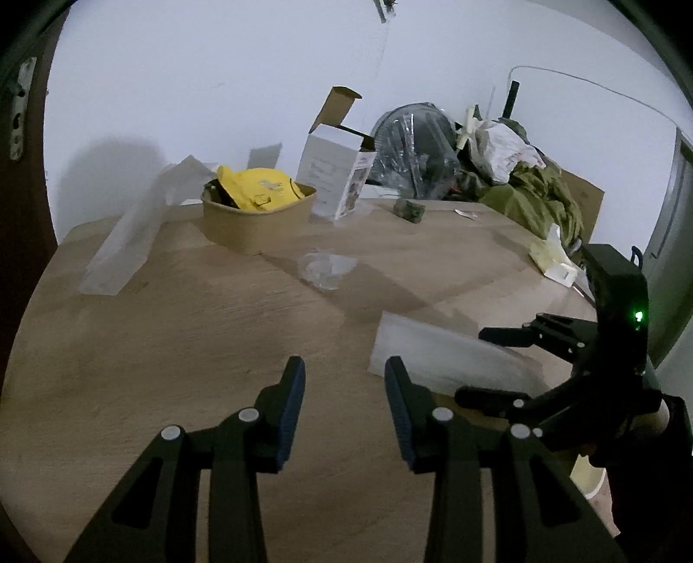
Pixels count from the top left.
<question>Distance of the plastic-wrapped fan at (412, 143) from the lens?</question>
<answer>~770mm.</answer>
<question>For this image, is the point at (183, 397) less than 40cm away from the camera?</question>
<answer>Yep.</answer>
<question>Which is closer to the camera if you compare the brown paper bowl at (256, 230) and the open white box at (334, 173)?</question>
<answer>The brown paper bowl.</answer>
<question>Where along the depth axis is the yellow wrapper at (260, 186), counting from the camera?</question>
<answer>~294mm.</answer>
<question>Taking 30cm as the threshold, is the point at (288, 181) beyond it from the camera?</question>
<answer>Yep.</answer>
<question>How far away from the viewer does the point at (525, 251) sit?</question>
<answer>~558mm.</answer>
